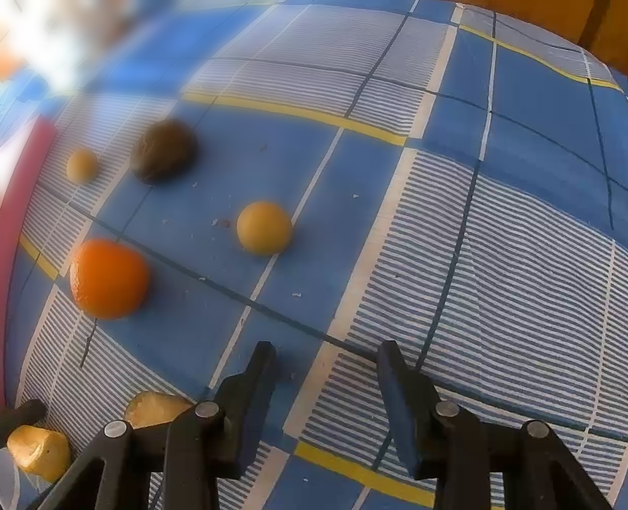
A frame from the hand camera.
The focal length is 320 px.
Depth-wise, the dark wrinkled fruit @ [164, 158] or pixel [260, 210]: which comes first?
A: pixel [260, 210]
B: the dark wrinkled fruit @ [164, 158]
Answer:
A
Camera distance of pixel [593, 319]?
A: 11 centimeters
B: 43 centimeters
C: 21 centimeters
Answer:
A
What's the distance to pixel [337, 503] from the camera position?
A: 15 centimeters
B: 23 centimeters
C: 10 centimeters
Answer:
C
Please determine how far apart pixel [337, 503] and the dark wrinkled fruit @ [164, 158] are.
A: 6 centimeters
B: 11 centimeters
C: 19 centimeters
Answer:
C
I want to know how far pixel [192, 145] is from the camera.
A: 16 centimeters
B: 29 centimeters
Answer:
A
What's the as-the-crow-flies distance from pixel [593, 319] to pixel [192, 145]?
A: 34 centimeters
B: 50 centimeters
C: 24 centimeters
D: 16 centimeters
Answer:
C
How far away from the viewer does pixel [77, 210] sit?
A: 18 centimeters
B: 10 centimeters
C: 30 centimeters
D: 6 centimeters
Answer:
A
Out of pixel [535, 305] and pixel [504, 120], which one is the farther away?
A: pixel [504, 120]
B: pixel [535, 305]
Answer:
A
